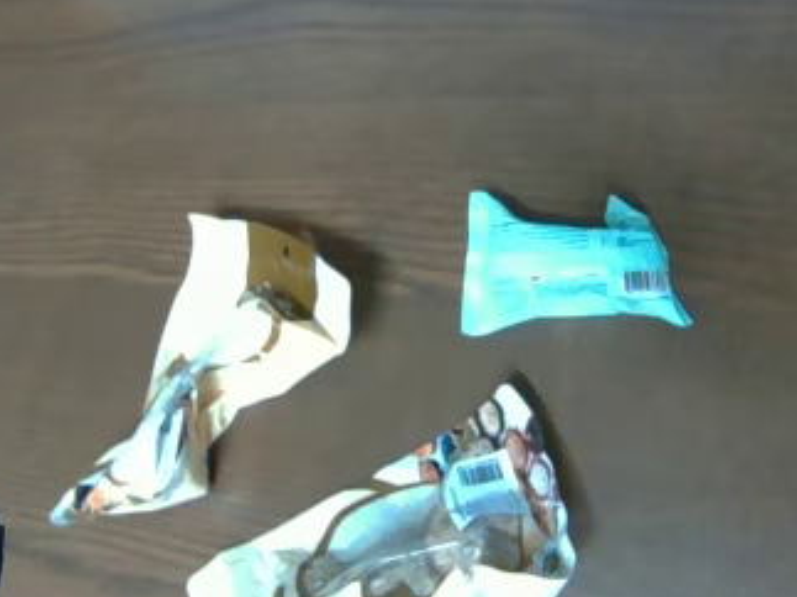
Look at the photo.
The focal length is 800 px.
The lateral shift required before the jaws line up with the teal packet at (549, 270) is 95 millimeters right.
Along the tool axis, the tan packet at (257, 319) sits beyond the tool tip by 336 millimeters.
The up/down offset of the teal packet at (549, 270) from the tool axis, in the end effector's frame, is 136 millimeters down.
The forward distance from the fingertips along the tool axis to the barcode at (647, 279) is 305 millimeters.
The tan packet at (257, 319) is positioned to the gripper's left.
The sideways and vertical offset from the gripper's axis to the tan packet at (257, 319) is 70 millimeters left and 178 millimeters down.
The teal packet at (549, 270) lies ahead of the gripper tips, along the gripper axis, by 320 millimeters.
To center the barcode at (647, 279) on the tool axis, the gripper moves 145 millimeters right and 134 millimeters down.
